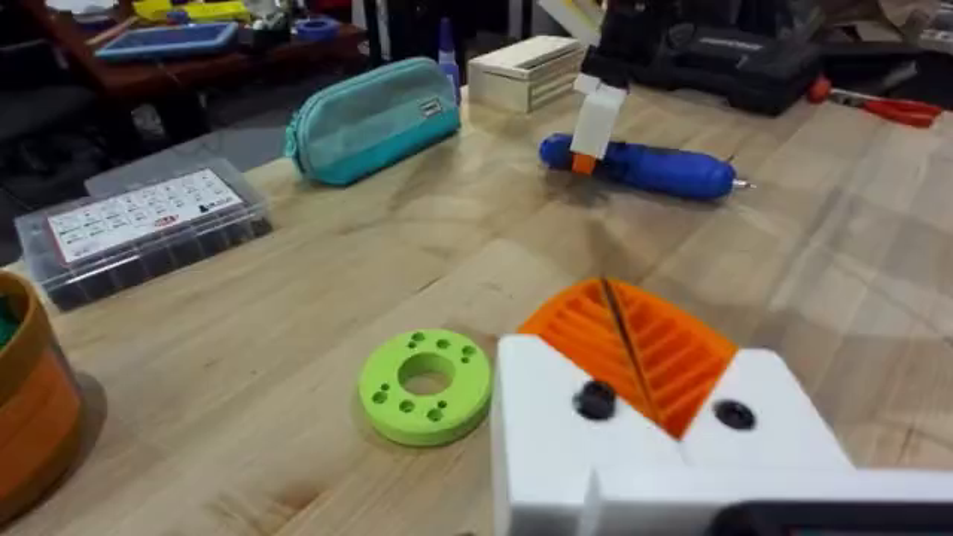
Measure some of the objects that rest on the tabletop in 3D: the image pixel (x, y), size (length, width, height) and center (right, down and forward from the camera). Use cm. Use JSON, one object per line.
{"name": "green plastic disc", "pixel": [404, 417], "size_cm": [8.5, 8.4, 2.2], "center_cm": [-3.3, 8.2, 36.2]}

